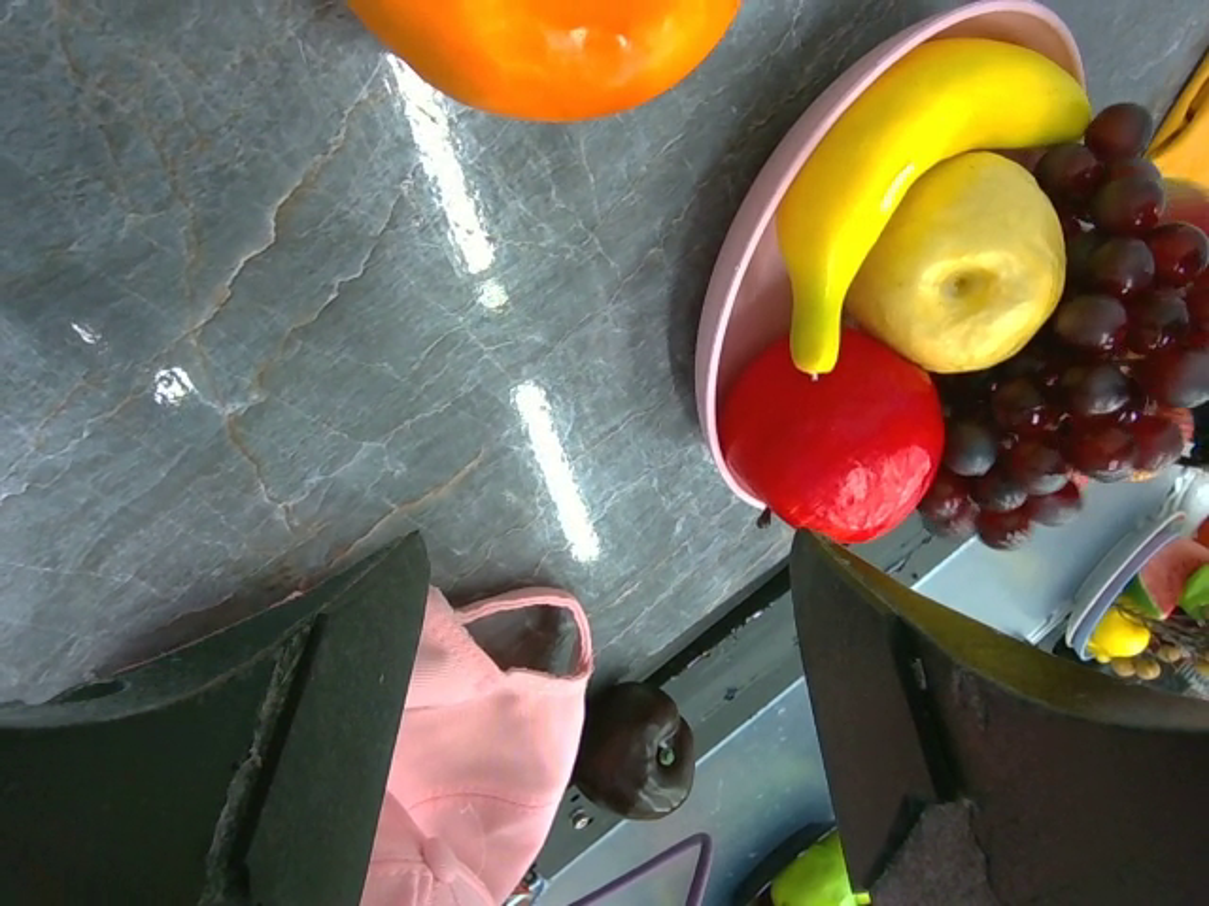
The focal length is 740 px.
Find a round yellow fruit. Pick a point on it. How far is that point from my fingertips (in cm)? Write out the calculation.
Where the fingertips would meet: at (607, 548), depth ≈ 14.9 cm
Round yellow fruit: at (958, 282), depth ≈ 23.5 cm
Forward = object depth - fingertip depth = 23.5 - 14.9 = 8.6 cm
Right of the fingertips ≈ 11.1 cm
Down from the fingertips ≈ -7.4 cm
Distance = √(forward² + right² + down²) = √(8.6² + 11.1² + (-7.4)²) = 15.9 cm
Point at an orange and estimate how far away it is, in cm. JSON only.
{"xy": [560, 61], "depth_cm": 12.7}
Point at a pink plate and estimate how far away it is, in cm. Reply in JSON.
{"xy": [745, 316], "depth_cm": 24.7}
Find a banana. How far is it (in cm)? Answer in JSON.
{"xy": [958, 95], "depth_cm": 21.6}
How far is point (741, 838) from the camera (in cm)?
66.5
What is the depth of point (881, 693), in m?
0.10
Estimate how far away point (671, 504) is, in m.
0.32
